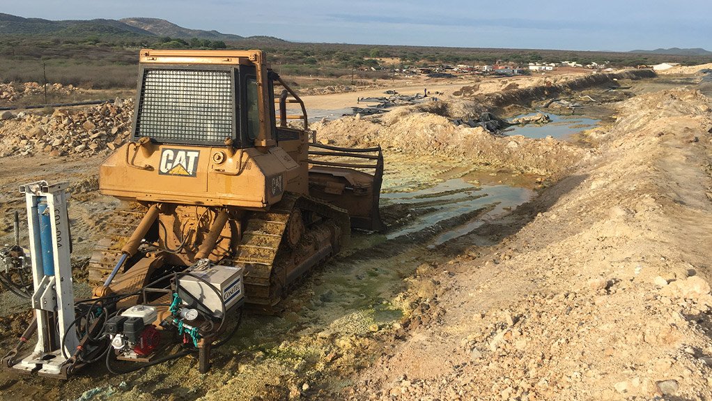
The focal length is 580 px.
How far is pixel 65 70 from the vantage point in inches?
1608

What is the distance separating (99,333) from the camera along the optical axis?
540 centimetres

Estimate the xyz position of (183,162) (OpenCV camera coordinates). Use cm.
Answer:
(-198, -43, 666)

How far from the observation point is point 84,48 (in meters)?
68.9

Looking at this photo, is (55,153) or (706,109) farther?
(706,109)

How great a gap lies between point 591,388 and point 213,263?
159 inches

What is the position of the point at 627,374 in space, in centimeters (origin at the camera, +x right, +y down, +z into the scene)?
(198, 127, 423)

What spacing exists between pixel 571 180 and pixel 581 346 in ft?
35.7

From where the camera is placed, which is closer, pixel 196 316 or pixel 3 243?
pixel 196 316

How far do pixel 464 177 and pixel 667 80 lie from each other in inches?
2569

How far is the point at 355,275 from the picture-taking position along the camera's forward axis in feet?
27.9

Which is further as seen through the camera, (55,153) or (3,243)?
(55,153)

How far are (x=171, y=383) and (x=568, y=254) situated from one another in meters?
5.53

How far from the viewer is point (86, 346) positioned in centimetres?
525

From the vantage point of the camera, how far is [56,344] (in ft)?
17.2

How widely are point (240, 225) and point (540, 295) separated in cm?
365

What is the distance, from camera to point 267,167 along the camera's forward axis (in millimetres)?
6797

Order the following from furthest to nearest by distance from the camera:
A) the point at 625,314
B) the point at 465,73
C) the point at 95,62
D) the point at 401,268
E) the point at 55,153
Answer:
the point at 465,73 > the point at 95,62 > the point at 55,153 > the point at 401,268 > the point at 625,314

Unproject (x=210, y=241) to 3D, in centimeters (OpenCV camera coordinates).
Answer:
(-168, 47, 666)

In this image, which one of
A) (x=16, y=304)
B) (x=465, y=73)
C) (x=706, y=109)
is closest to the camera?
(x=16, y=304)

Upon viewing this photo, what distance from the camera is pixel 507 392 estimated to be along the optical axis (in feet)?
14.7

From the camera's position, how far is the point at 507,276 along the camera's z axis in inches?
307

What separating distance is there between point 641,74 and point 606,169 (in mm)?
69237
